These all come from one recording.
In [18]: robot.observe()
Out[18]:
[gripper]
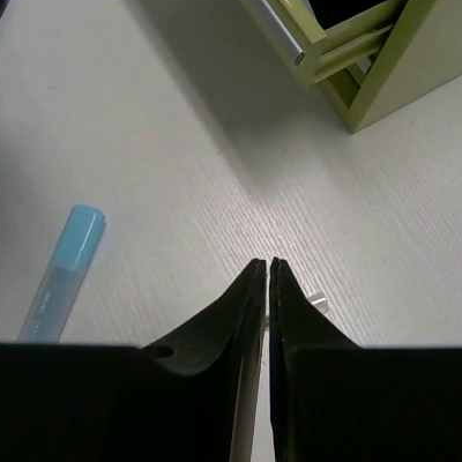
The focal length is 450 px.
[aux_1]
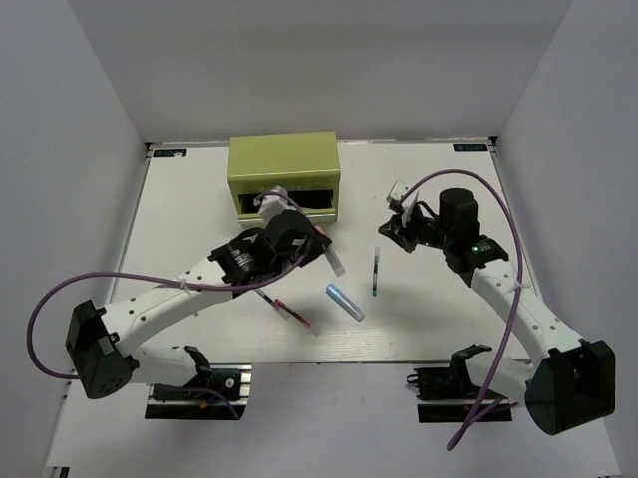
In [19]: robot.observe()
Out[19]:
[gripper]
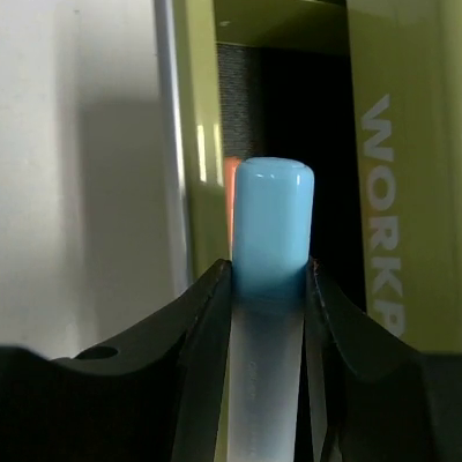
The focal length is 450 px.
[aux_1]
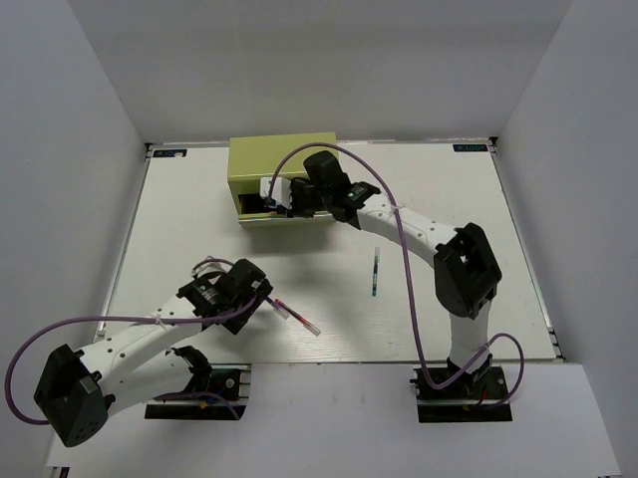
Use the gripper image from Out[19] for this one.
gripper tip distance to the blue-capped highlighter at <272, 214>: 2.8 cm
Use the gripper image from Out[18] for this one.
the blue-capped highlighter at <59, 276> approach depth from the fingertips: 8.0 cm
